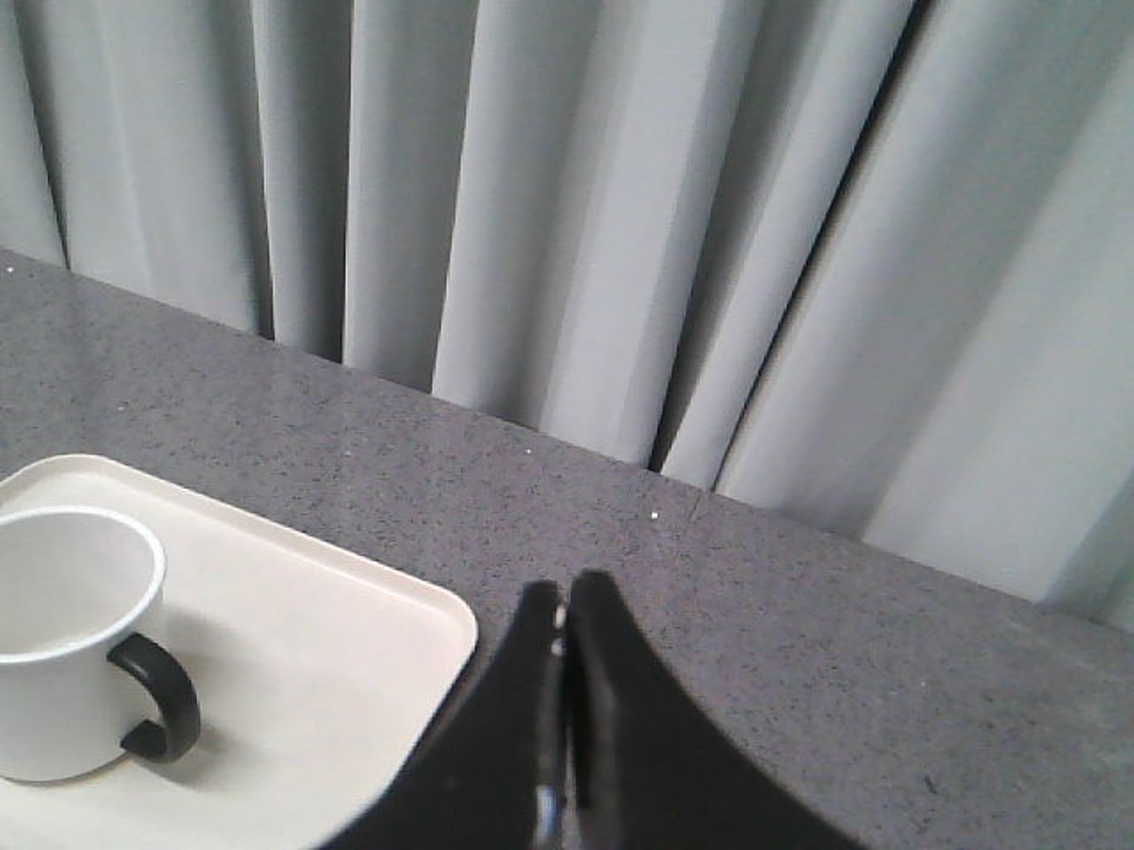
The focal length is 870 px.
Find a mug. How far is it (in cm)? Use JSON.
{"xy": [80, 567], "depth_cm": 42.3}
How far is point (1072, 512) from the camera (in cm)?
57.8
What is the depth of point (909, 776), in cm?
47.0
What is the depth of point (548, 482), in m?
0.634
